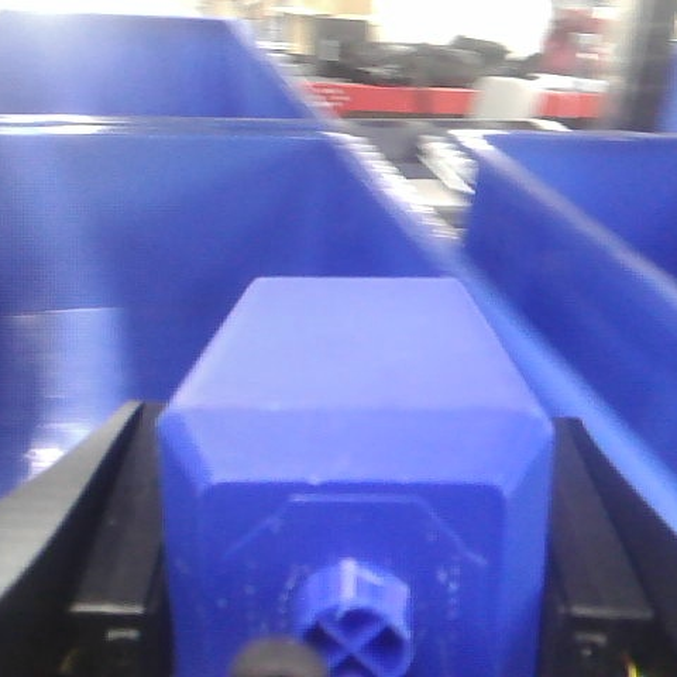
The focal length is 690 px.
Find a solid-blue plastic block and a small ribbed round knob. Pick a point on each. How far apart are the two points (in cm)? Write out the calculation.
Solid-blue plastic block: pixel (357, 425), depth ≈ 7.8 cm
Small ribbed round knob: pixel (353, 639), depth ≈ 7.2 cm
Offset across the image ≈ 2.1 cm
Depth offset = 7.8 - 7.2 = 0.6 cm
Straight-line distance = sqrt(offset across the image^2 + depth offset^2) = sqrt(2.1^2 + 0.6^2) = 2.2 cm
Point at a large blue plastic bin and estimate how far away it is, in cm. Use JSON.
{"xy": [112, 270], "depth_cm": 62.1}
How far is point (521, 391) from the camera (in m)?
0.084
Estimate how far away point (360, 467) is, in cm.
7.2
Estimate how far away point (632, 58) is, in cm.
105.8
